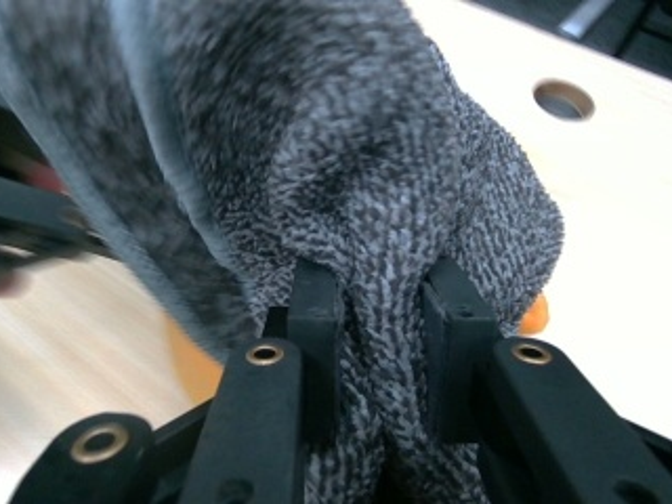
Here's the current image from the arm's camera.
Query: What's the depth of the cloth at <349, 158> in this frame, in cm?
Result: ~8.4 cm
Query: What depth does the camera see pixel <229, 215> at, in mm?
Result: ~93 mm
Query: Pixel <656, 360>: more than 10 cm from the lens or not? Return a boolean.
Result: True
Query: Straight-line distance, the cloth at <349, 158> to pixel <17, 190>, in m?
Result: ~0.092 m
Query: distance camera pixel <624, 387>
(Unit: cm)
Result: ~24.8 cm
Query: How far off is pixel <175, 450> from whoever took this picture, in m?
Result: ~0.064 m
